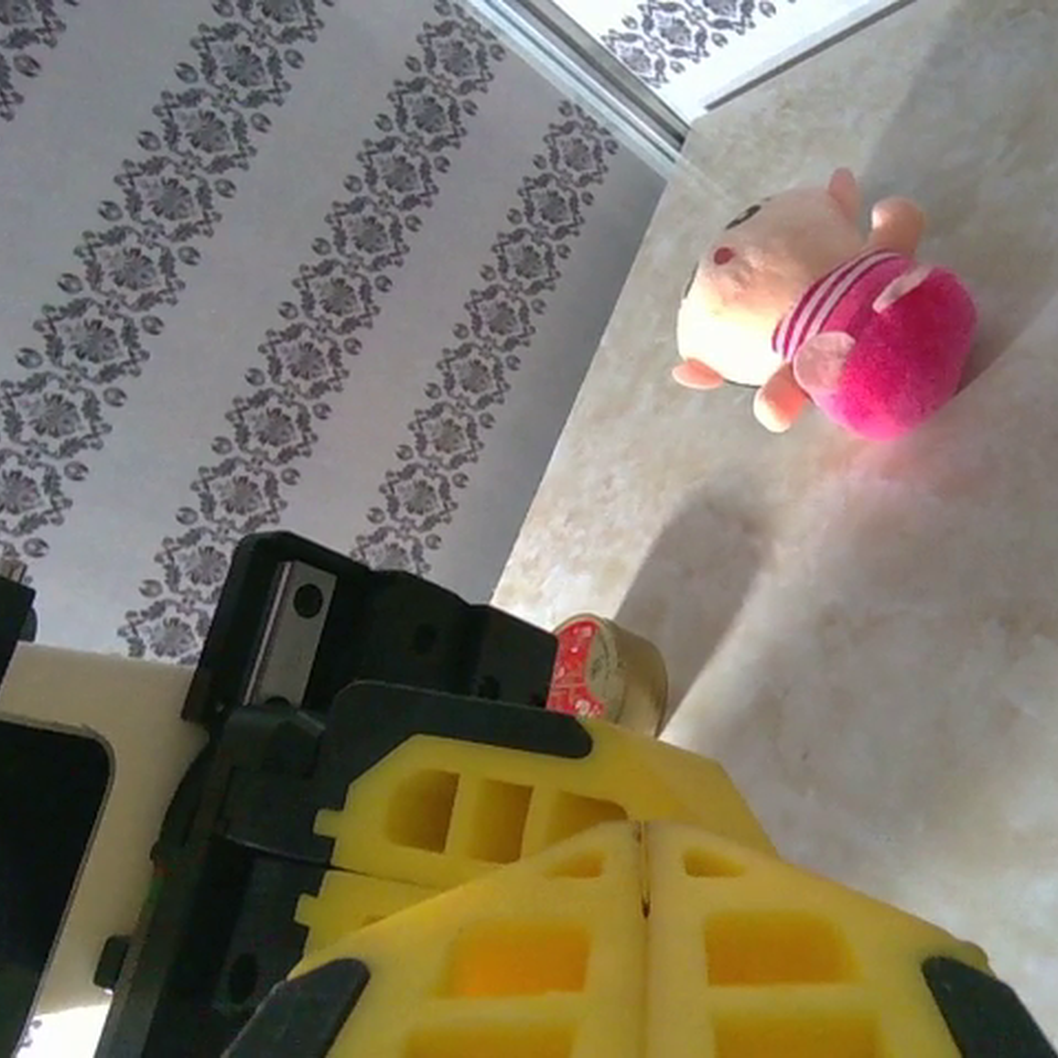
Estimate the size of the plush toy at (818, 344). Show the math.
Actual span ≈ 12.7 cm
Endpoints: (775, 431), (891, 198)
Span in the image = sqrt((891 - 775)^2 + (431 - 198)^2) = 260 px
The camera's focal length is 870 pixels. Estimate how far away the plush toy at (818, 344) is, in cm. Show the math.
Distance = focal length * actual span / span in the image = 870 * 12.7 / 260 = 42.5 cm
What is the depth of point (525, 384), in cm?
80.6
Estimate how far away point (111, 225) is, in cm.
61.7
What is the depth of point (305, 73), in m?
0.681
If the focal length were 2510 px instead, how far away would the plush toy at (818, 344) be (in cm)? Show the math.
Distance = focal length * actual span / span in the image = 2510 * 12.7 / 260 = 122.6 cm
